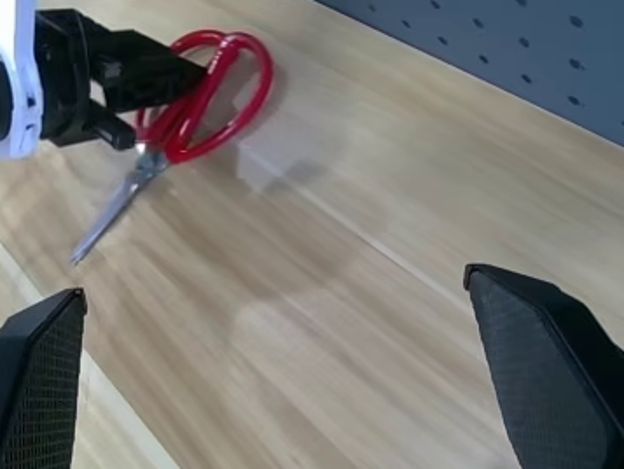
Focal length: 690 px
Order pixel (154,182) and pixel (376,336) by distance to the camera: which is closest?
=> Pixel (376,336).
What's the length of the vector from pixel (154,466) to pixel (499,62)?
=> 9.7 inches.
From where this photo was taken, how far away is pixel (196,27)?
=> 17.3 inches.
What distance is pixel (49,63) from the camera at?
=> 12.5 inches.
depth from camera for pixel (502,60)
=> 13.0 inches.
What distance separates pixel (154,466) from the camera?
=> 12.2 inches.
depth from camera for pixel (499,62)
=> 13.1 inches.
